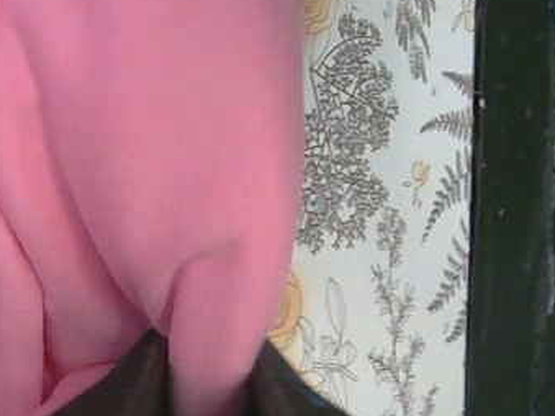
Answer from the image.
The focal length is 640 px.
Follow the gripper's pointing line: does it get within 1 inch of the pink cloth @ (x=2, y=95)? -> no
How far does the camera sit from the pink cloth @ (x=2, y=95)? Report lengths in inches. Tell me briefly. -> Maybe 5 inches.
